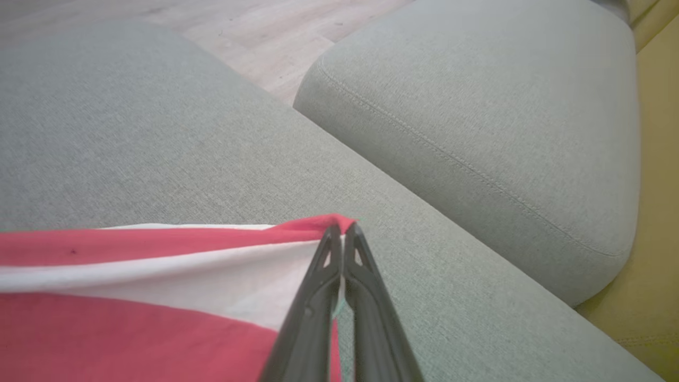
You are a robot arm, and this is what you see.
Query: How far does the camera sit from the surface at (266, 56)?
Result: about 36.9 in
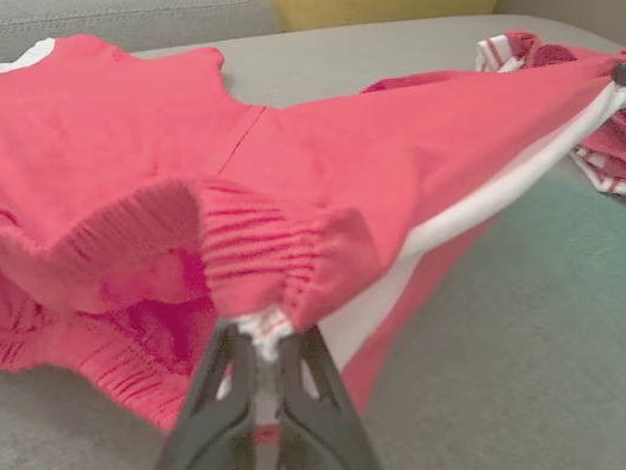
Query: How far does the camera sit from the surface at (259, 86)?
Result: about 15.4 in
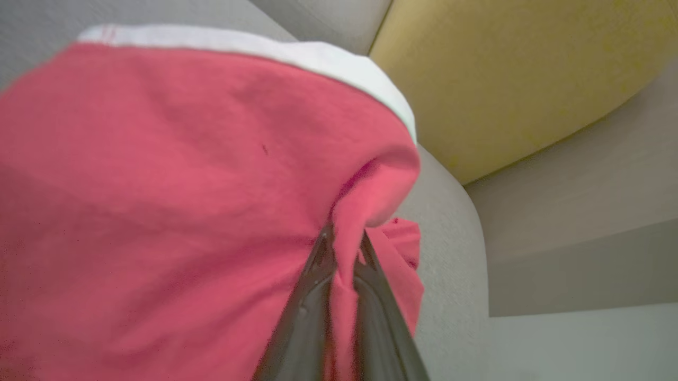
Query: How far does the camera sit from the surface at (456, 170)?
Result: about 20.0 in
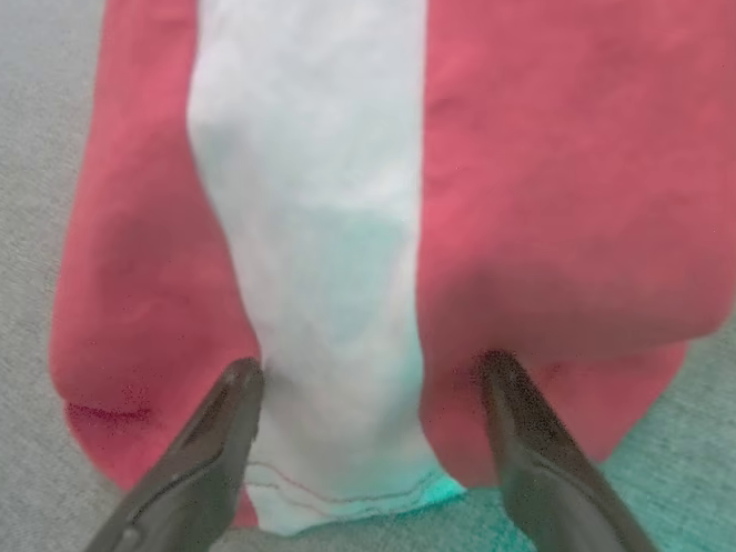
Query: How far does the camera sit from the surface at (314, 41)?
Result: about 3.4 in
